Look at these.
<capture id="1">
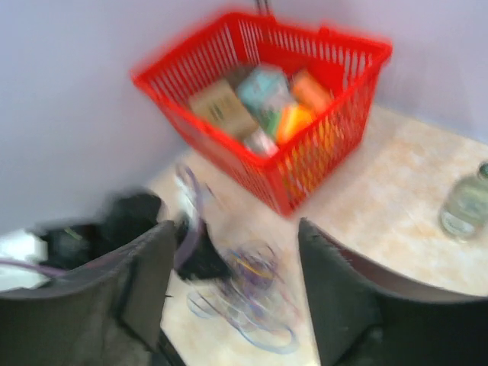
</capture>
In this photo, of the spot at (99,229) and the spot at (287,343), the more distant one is the spot at (287,343).
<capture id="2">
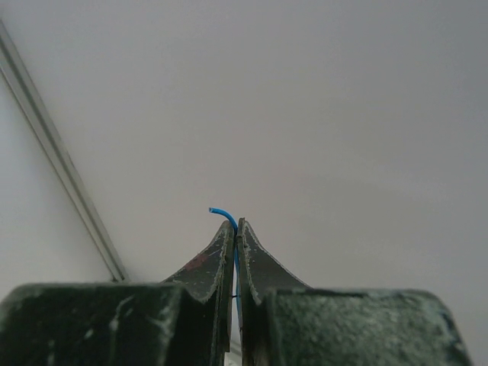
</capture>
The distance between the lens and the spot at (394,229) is 0.39 m.
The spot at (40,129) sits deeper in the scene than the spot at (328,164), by 0.17 m.
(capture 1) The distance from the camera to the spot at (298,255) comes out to 0.58 m.
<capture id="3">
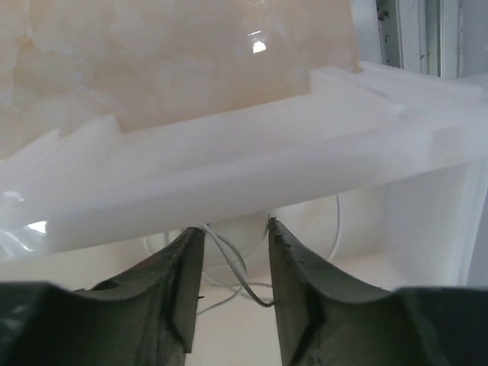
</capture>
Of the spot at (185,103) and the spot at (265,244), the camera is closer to the spot at (185,103).
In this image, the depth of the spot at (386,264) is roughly 0.17 m.
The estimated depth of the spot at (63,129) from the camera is 0.12 m.
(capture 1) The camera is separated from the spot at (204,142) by 0.62 m.
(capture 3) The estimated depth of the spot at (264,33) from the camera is 0.11 m.
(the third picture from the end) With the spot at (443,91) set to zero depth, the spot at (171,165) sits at 0.21 m.
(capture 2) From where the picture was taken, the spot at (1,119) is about 0.51 m away.
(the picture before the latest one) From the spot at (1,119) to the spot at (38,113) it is 0.05 m.
